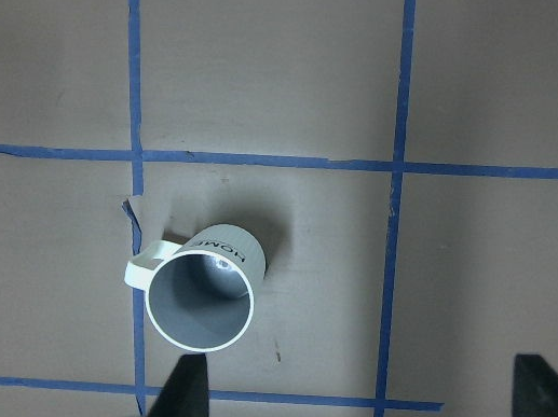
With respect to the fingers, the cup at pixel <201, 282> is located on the left.
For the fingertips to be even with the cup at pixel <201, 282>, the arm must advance 31.0cm.
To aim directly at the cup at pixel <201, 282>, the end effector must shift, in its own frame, down.
